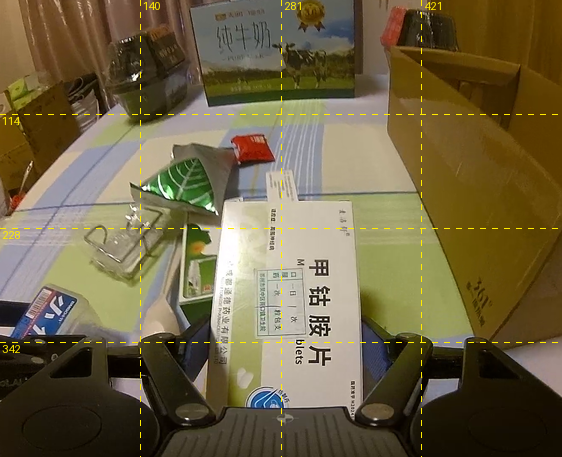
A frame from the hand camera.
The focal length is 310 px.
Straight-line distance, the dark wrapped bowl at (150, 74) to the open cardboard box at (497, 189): 54.7 cm.
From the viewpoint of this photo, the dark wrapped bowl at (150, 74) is 48.4 cm away.
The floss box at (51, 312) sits 16.8 cm from the camera.
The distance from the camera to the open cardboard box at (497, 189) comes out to 15.5 cm.
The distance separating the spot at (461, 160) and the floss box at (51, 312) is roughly 30.7 cm.
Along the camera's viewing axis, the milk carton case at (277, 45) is 47.3 cm out.
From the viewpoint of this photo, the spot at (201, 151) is 31.1 cm away.
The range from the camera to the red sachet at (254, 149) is 38.8 cm.
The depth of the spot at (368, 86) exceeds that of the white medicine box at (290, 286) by 44.6 cm.
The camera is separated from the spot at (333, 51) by 47.2 cm.
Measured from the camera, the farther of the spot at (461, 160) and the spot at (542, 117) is the spot at (542, 117).
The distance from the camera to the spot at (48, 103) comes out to 97.1 cm.
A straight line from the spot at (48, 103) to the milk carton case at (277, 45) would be 108.8 cm long.
